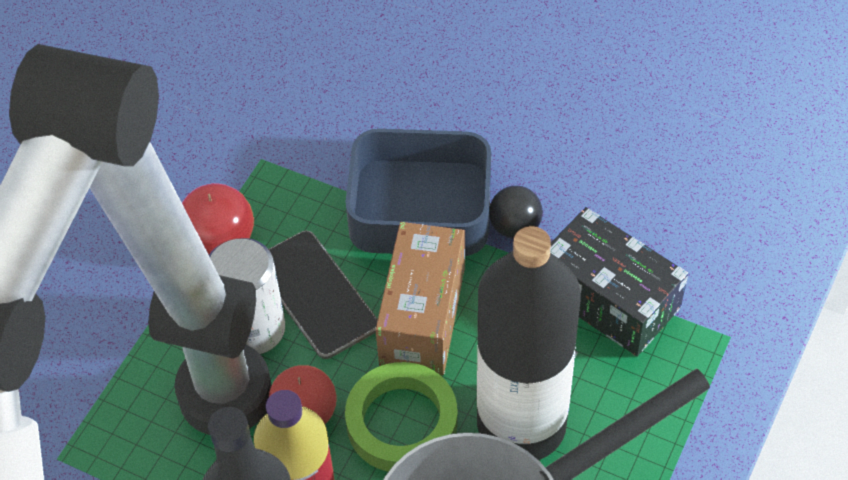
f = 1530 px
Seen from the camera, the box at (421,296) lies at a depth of 1.50 m.
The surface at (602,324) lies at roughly 1.54 m from the camera.
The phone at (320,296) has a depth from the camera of 1.58 m.
